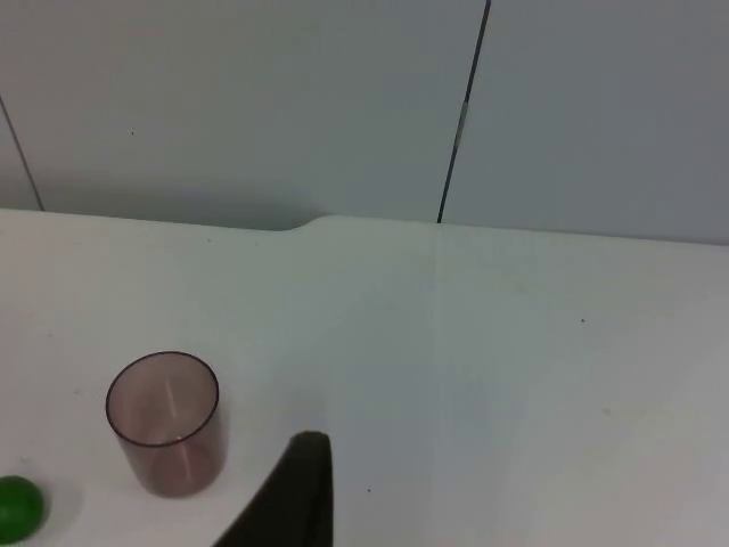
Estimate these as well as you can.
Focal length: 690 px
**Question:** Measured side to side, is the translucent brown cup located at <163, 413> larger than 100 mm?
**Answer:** nope

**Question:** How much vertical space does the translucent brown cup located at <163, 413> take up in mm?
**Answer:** 100 mm

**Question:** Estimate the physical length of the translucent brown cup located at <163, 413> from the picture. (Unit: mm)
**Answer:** 104 mm

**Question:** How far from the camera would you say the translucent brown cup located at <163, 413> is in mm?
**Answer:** 504 mm

